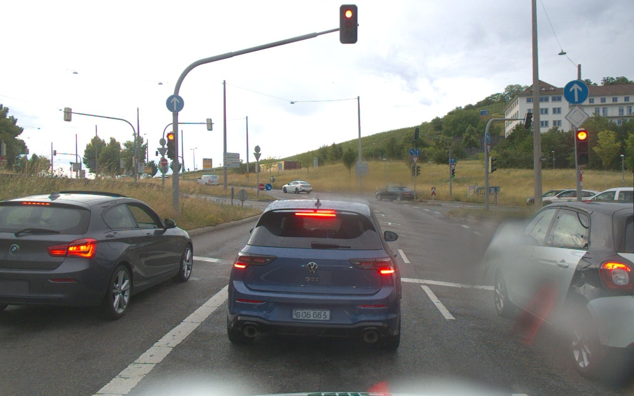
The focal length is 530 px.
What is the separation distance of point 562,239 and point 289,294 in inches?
121

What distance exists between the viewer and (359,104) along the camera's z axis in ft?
224

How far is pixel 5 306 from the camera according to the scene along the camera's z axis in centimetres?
554

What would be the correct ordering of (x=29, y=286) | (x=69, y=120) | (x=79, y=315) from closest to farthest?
(x=29, y=286) → (x=79, y=315) → (x=69, y=120)

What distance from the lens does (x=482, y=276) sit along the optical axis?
10776mm

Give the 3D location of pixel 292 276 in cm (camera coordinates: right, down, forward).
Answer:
(-27, 71, 484)

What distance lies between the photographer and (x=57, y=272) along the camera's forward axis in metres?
5.61

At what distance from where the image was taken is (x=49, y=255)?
5.65m

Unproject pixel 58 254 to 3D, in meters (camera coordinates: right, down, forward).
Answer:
(-2.80, 0.61, 5.67)

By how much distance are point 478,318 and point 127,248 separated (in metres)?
4.53

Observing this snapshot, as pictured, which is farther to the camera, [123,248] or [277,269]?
[123,248]

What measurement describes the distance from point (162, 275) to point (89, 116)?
36890 millimetres

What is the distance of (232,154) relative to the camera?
2314 inches

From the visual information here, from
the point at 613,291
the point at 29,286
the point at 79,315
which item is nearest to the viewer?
the point at 613,291

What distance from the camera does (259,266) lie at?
4.93 m

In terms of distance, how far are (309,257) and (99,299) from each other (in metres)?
2.62

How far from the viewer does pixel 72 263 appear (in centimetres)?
571

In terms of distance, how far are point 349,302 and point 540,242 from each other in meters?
2.98

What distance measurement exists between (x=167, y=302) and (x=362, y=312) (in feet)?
11.9

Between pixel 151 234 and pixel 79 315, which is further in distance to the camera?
pixel 151 234

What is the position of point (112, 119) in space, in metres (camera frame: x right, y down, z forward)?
(-16.30, -5.55, 41.36)

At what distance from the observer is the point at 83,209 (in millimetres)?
6080
